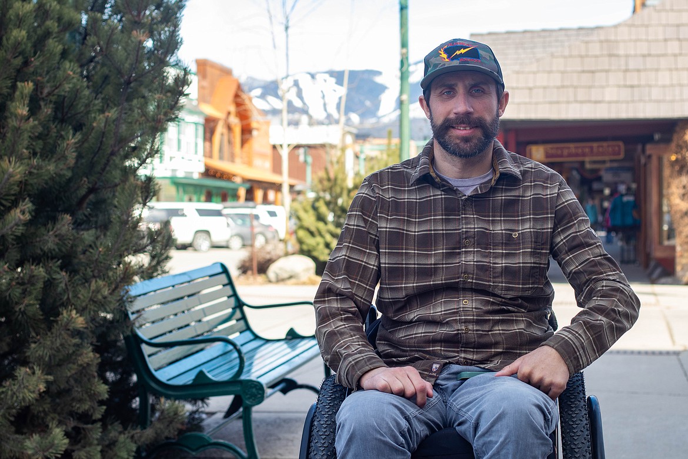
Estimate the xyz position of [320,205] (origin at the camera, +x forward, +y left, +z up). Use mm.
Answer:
(14469, 435, 446)

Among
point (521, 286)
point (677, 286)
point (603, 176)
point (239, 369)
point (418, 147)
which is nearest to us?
point (521, 286)

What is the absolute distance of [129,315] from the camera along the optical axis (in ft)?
11.6

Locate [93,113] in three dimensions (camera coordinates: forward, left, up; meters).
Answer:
(3.29, 1.07, 0.49)

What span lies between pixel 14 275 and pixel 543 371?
1.93 meters

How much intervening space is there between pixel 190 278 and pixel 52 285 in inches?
61.0

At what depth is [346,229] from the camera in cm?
271

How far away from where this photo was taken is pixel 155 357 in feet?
12.9

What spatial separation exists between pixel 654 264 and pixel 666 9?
213 inches

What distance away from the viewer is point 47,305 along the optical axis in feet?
10.1

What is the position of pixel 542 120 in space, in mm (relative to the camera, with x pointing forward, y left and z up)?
(11805, -3035, 1659)

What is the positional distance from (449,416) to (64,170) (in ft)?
5.92

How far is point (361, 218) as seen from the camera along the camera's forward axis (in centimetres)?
274

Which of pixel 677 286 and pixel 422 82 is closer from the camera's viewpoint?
pixel 422 82

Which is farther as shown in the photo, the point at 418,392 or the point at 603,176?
the point at 603,176

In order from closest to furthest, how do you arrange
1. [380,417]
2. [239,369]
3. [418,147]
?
1. [380,417]
2. [239,369]
3. [418,147]

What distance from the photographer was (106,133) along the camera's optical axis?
3.29m

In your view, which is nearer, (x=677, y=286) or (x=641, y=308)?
(x=641, y=308)

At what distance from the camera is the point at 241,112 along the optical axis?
46531 millimetres

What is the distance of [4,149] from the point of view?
2848mm

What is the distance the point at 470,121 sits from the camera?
2717 mm

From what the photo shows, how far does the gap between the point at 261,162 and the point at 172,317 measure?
47786mm

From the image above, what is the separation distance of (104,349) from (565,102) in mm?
9269
